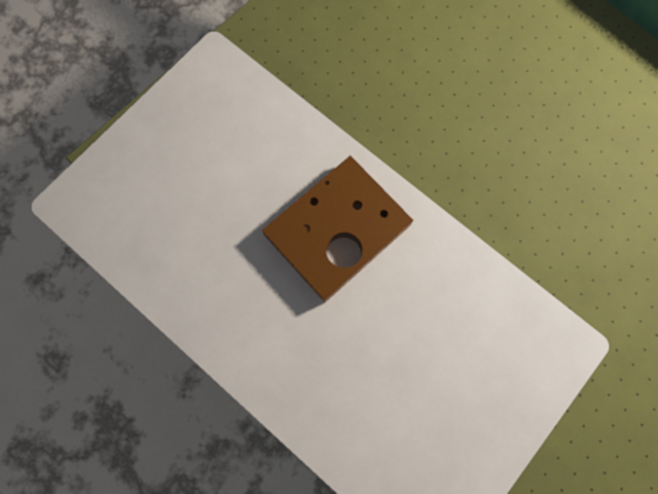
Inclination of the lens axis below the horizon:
77 deg
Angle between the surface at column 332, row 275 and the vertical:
90 deg
